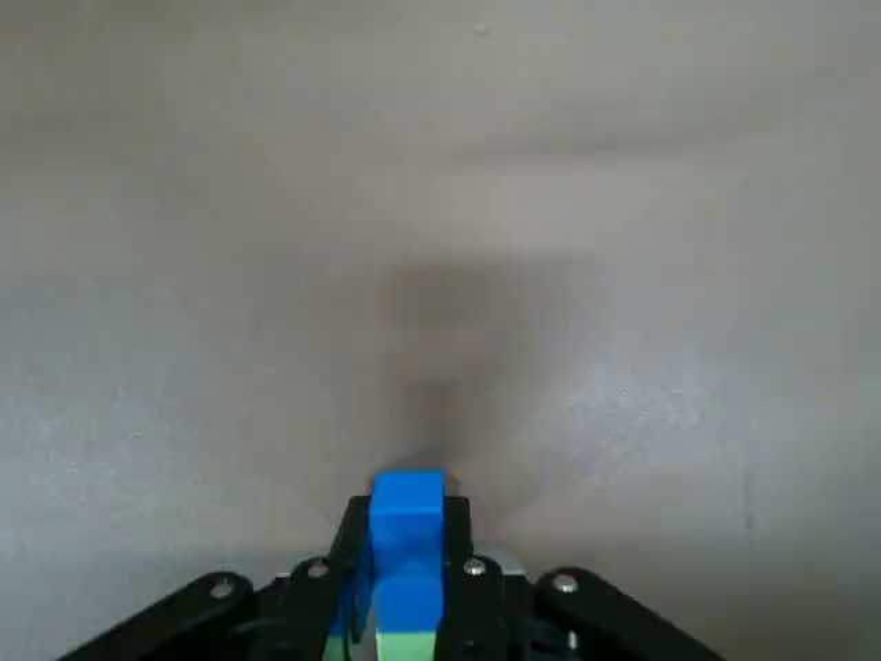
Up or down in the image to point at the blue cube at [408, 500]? Up, as the camera sees it.
